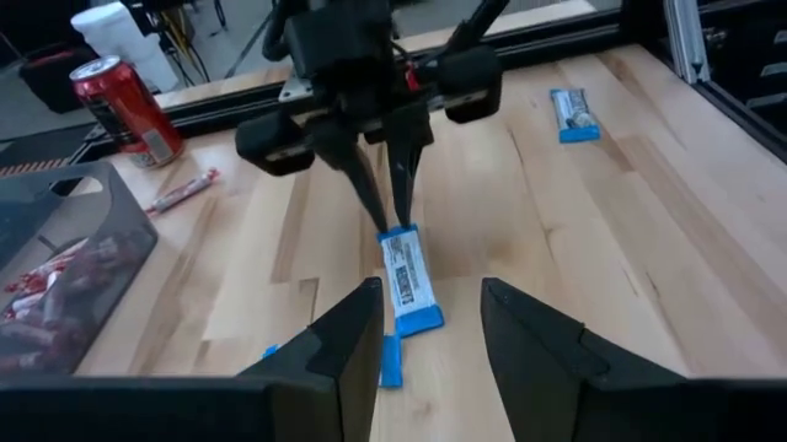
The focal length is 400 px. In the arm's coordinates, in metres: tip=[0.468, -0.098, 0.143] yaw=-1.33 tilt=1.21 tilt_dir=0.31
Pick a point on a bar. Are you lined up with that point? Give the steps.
Bar: pixel (412, 301)
Spot straight below the gripper: below the picture
Offset right in the picture ~ -0.024 m
Offset up in the picture ~ 0.100 m
Picture right, in the arm's axes = (cos(yaw), sin(yaw)) = (cos(-1.33), sin(-1.33)) = (0.238, -0.971)
Picture up, in the arm's axes = (-sin(yaw), cos(yaw)) = (0.971, 0.238)
Move = offset right * picture right + offset up * picture up = -0.024 * (0.238, -0.971) + 0.100 * (0.971, 0.238) = (0.091, 0.047) m
Target = tip + move = (0.468, -0.098) + (0.091, 0.047) = (0.559, -0.051) m
Length of the move = sqrt(0.091**2 + 0.047**2) = 0.102 m
Lined up (within 0.02 m)? 0.102 >= 0.02, so no
